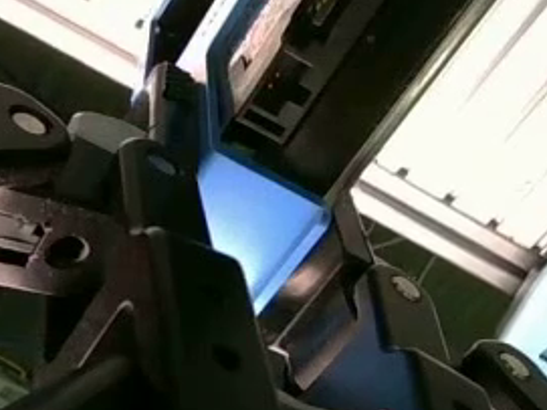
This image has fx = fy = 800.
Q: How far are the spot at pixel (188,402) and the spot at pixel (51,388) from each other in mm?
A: 14
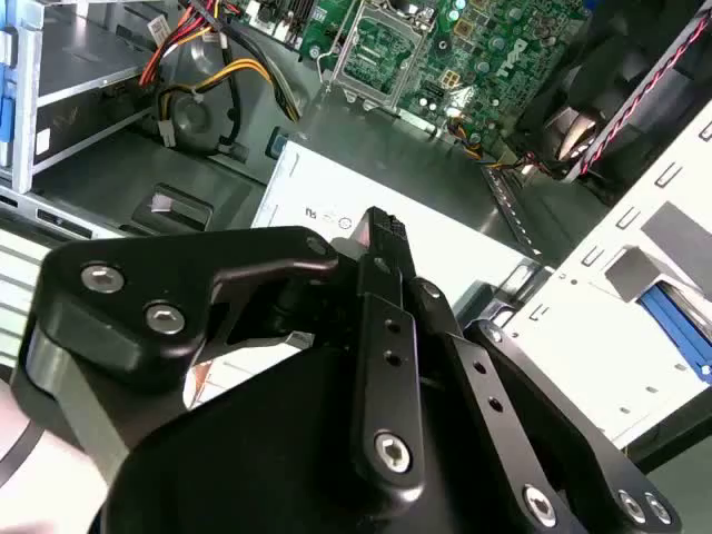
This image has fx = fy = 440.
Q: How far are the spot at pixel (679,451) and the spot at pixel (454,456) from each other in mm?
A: 2243
